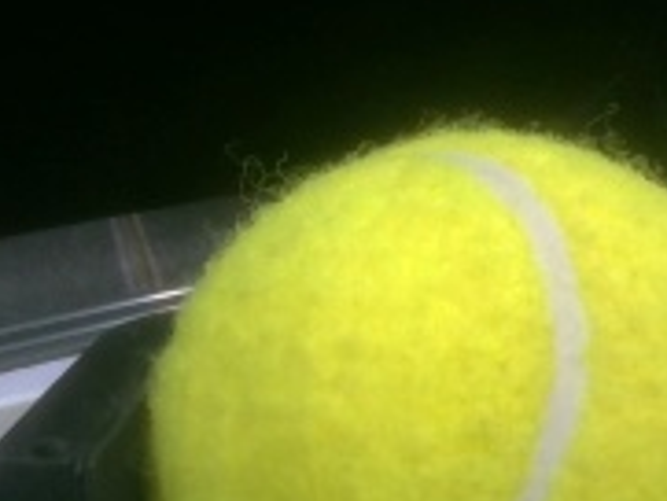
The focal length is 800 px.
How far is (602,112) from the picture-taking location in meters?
1.48

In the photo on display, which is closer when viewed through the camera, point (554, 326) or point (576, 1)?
point (554, 326)

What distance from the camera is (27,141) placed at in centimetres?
117.2

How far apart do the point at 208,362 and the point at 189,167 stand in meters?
1.26

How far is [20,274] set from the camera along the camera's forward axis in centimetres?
135.3

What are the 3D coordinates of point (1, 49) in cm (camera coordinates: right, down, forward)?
(-42.3, -25.6, 107.4)

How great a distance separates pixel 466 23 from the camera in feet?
4.14

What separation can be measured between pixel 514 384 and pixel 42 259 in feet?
4.65

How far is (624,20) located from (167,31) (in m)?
0.75

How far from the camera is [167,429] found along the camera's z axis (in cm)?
7.4

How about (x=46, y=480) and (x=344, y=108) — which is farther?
(x=344, y=108)

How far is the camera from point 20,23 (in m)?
1.06

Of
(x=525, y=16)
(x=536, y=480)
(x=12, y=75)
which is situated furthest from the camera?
(x=525, y=16)

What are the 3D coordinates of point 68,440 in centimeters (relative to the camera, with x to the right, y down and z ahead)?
(-2.3, 1.6, 6.9)

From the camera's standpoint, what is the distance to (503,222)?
6.5 cm

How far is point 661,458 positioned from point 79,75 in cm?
116.5

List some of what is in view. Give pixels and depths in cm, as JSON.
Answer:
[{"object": "ball", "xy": [491, 458], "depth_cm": 5.8}]

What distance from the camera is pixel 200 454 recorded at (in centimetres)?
6.9
